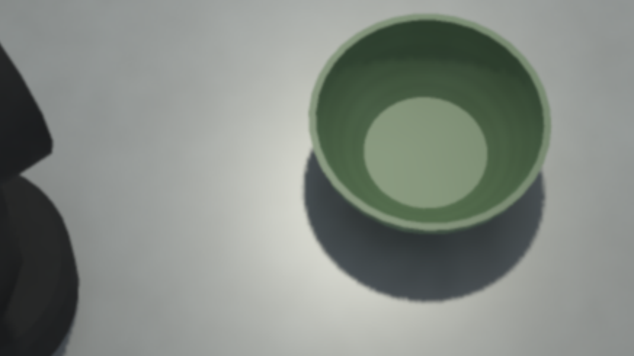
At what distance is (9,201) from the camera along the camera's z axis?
808 millimetres

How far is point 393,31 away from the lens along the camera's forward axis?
2.786 ft

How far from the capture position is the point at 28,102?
2.211 ft

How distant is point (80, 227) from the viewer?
0.842 metres

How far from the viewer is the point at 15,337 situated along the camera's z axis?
0.784 m

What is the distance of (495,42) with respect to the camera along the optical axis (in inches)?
33.24

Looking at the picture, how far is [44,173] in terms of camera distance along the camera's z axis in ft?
2.797

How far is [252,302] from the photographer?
0.829m
